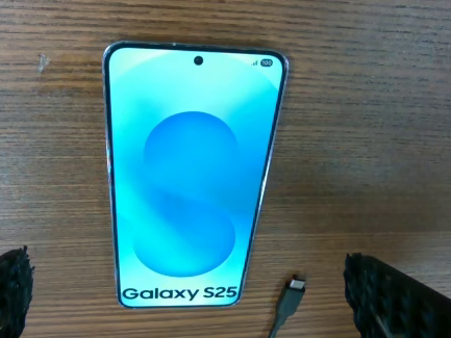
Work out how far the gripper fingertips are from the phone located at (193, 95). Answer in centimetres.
~7 cm
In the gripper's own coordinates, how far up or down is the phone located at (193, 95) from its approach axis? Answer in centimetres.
up by 3 cm
